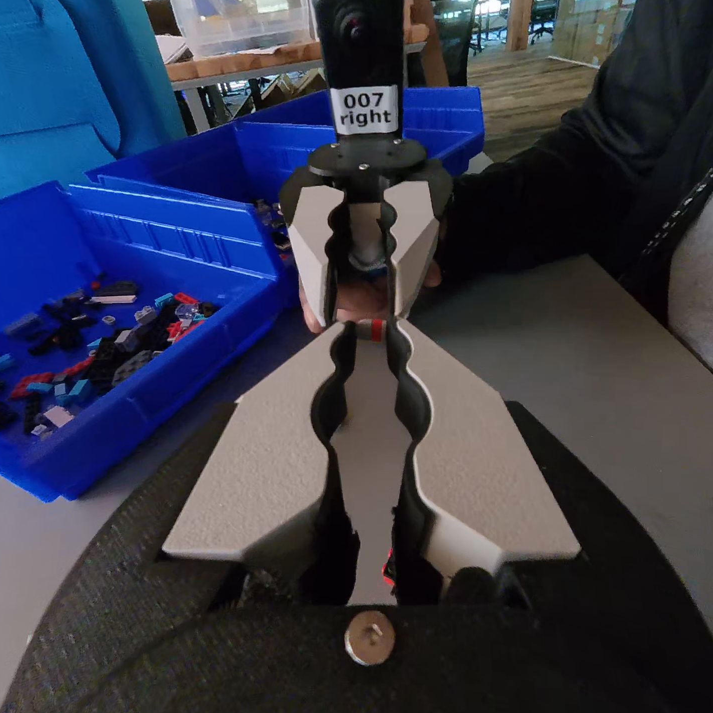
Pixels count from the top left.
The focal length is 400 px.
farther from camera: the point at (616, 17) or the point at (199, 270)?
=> the point at (616, 17)
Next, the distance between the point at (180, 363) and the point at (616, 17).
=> 6027 mm
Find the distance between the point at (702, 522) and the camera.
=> 186 mm
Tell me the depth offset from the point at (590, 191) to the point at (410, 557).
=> -167 mm
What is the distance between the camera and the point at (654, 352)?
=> 275 mm
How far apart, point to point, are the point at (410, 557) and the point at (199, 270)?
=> 299 mm
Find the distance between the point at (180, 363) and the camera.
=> 261 mm
